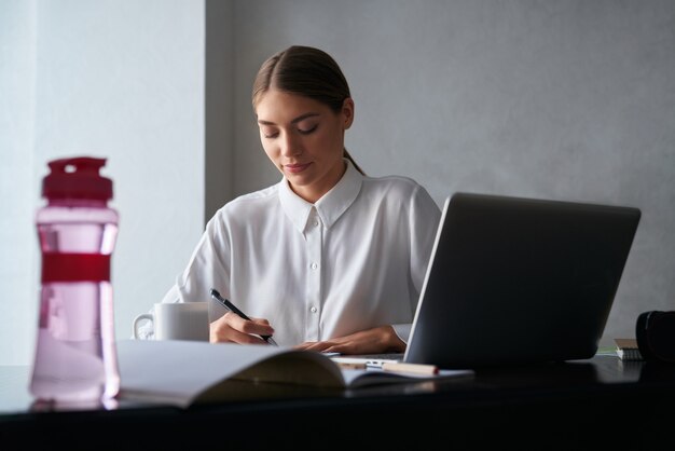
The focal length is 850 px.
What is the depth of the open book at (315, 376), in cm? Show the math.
Endpoints: (118, 360), (470, 374)
Physical size ≈ 32.4 cm
Size in the image = √((470 - 118)² + (374 - 360)²) = 352 px
Depth = focal length × physical size / size in the image = 850 × 32.4 / 352 = 78.2 cm
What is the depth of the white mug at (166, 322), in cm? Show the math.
Endpoints: (132, 323), (209, 323)
Physical size ≈ 12.1 cm
Size in the image = 209 - 132 = 77 px
Depth = focal length × physical size / size in the image = 850 × 12.1 / 77 = 133.6 cm
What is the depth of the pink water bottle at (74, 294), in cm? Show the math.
Endpoints: (75, 157), (74, 404)
Physical size ≈ 20.6 cm
Size in the image = √((75 - 74)² + (404 - 157)²) = 247 px
Depth = focal length × physical size / size in the image = 850 × 20.6 / 247 = 70.9 cm
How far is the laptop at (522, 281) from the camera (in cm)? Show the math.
Endpoints: (405, 359), (640, 212)
Physical size ≈ 34.3 cm
Size in the image = √((640 - 405)² + (359 - 212)²) = 277 px
Depth = focal length × physical size / size in the image = 850 × 34.3 / 277 = 105.3 cm
